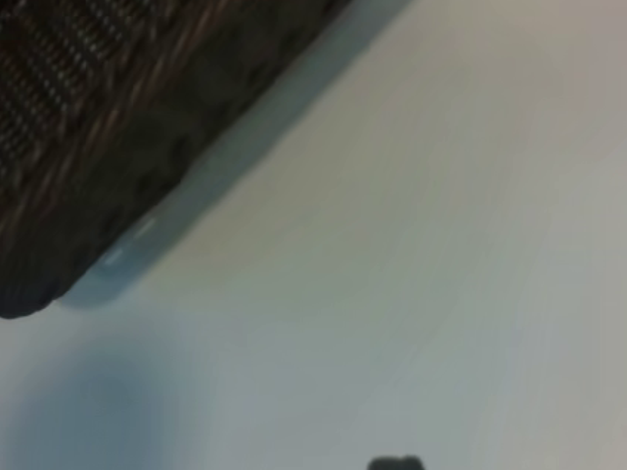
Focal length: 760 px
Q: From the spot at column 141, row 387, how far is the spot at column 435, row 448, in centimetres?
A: 15.2 centimetres
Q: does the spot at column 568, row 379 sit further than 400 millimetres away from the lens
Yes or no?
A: no
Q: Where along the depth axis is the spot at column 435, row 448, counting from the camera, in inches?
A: 12.0 inches
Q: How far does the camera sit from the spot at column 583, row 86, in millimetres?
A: 339 millimetres
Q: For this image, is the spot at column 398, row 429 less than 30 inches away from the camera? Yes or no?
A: yes
